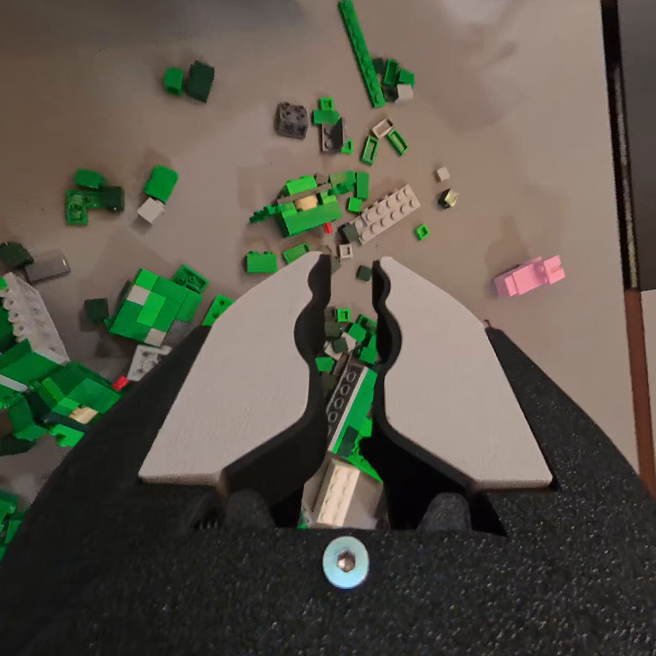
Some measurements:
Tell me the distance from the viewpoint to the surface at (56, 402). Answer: 16.3 centimeters
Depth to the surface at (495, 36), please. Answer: 25.0 centimeters
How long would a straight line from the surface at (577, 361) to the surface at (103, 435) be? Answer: 31.8 centimeters
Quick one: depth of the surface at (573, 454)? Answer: 6.7 centimeters
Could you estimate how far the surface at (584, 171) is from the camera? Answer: 28.2 centimeters
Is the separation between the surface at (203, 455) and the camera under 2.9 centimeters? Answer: no
